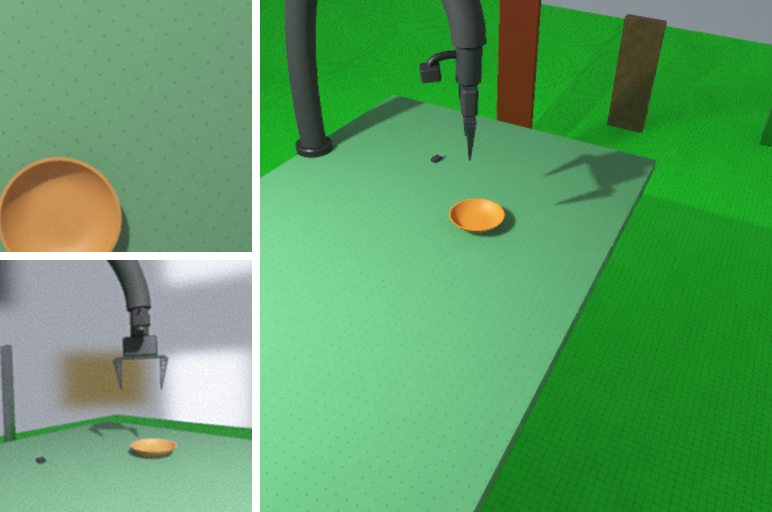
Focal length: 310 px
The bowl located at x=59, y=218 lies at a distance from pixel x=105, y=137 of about 0.095 meters.
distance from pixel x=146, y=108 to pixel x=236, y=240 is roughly 0.167 meters
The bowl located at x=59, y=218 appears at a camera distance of 0.301 meters.
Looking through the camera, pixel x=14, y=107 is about 0.301 meters away.
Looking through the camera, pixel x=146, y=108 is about 0.323 meters away.
